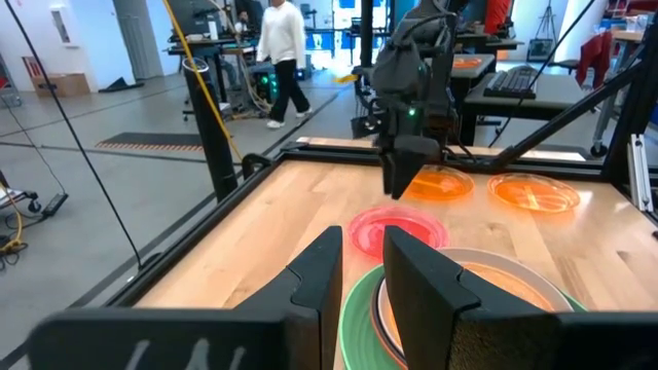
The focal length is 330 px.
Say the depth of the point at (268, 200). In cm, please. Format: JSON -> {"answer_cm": 68}
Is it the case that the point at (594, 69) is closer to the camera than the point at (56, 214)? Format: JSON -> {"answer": false}
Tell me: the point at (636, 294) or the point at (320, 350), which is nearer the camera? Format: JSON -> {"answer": "point at (320, 350)"}
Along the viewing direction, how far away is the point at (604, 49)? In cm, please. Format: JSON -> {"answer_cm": 326}
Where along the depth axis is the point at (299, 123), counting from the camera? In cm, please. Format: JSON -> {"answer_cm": 413}
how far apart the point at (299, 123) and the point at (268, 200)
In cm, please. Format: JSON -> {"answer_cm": 356}
